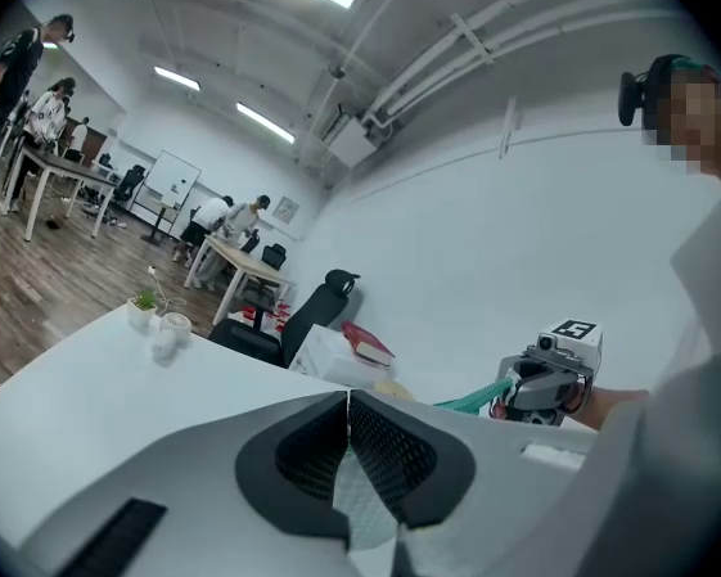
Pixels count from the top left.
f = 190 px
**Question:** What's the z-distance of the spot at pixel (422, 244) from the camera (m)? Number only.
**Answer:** 1.058

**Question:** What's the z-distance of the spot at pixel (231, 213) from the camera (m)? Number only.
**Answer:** 2.369

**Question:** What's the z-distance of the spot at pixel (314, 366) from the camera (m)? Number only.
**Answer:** 0.735

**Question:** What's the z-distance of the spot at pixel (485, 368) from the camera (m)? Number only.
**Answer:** 0.530

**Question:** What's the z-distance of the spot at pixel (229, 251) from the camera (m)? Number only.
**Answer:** 2.072

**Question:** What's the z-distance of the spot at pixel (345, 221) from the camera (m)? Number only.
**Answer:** 2.462

